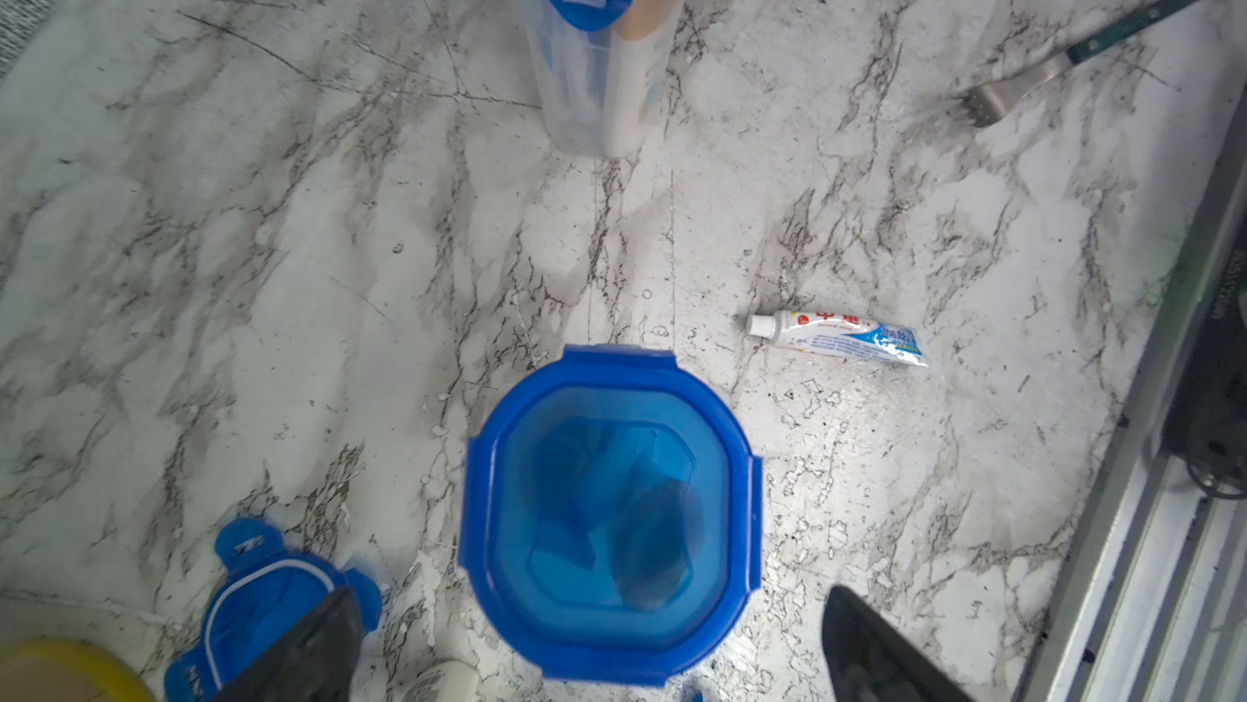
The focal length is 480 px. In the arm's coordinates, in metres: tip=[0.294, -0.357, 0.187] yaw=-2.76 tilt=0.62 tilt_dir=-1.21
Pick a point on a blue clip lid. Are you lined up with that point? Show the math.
Blue clip lid: pixel (277, 585)
Spot straight below the gripper: (578, 570)
Gap right in the picture ≈ -0.159 m
Gap up in the picture ≈ -0.047 m
Picture right, in the arm's axes = (cos(yaw), sin(yaw)) = (cos(-2.76), sin(-2.76)) = (-0.928, -0.372)
Picture up, in the arm's axes = (-sin(yaw), cos(yaw)) = (0.372, -0.928)
Move = gap right × picture right + gap up × picture up = -0.159 × (-0.928, -0.372) + (-0.047) × (0.372, -0.928) = (0.130, 0.103) m
Goal = tip + move = (0.294, -0.357) + (0.130, 0.103) = (0.424, -0.254) m
Distance to move = √(0.130² + 0.103²) = 0.166 m
Lined up (within 0.02 m)? 0.166 ≥ 0.02, so no
